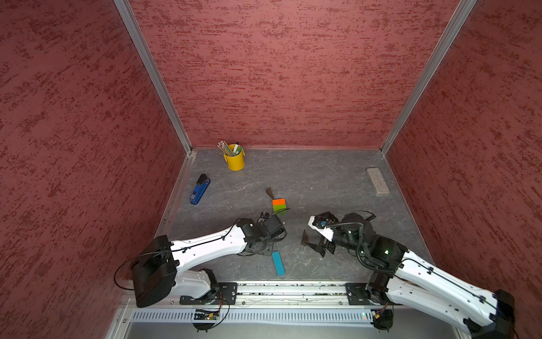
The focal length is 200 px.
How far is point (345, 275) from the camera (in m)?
0.804
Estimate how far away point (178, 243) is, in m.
0.458
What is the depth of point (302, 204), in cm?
100.2
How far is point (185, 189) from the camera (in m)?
1.059
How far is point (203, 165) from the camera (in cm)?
115.2
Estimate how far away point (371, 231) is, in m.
0.549
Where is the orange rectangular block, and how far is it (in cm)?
(277, 201), 97.7 cm
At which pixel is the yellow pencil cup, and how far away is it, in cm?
(235, 163), 110.9 cm
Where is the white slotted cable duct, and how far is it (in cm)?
(179, 315), 71.7 cm
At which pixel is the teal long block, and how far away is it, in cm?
(276, 256), 83.4 cm
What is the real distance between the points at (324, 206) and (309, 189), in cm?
11.6
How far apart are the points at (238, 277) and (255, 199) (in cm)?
34.9
